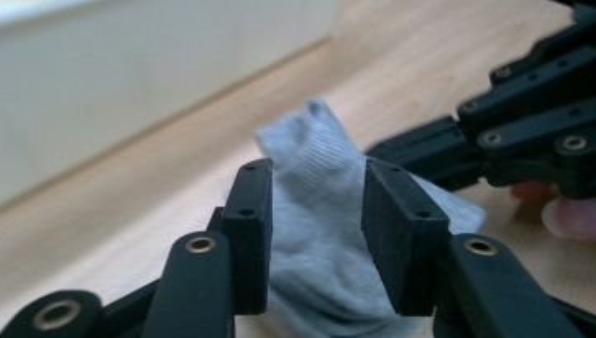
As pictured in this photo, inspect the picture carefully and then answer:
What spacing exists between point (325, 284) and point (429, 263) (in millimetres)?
36

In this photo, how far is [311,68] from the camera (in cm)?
24.7

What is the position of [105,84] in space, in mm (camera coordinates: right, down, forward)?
(-82, -36, 147)

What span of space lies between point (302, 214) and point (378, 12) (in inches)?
10.16

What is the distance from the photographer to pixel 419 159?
0.116 metres

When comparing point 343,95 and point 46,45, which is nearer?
point 46,45

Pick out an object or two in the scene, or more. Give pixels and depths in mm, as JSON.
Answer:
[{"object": "sock", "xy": [314, 137], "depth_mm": 126}]

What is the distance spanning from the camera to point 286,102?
0.218 m

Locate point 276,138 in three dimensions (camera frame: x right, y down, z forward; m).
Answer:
(-0.008, -0.012, 0.139)

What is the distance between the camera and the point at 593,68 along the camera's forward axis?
0.411ft

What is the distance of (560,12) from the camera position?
36.4 cm

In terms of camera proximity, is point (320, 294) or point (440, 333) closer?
point (440, 333)

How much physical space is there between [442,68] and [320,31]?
93mm

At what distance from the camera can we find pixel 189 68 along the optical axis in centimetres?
17.9

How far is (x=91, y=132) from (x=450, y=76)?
23.1 centimetres

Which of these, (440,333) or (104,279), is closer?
(440,333)

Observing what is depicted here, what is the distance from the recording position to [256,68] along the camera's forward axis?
223 millimetres

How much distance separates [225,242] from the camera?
0.227ft
